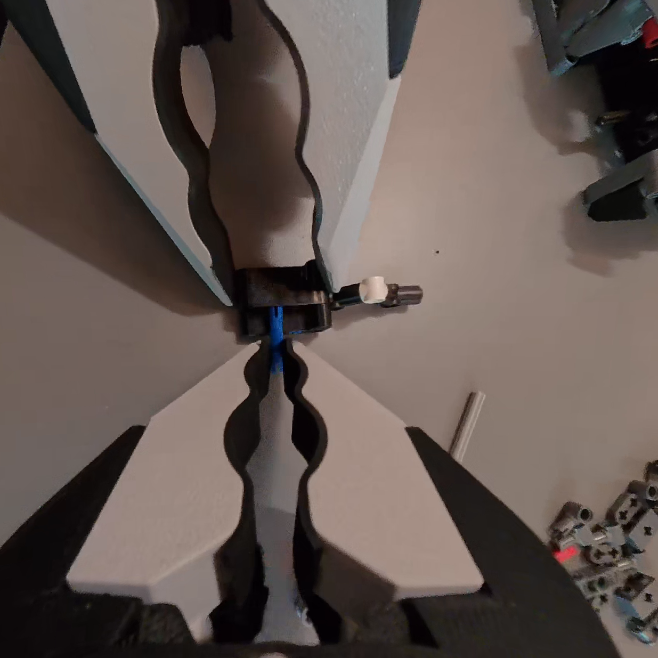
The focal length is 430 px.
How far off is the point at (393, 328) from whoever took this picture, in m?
0.177 m.
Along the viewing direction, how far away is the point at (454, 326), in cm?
18.6 cm.
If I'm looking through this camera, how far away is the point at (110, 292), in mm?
145 mm.
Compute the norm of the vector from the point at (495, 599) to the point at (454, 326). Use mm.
134 mm.
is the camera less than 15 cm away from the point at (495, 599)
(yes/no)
Yes.
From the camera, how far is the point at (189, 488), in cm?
7.3 cm.
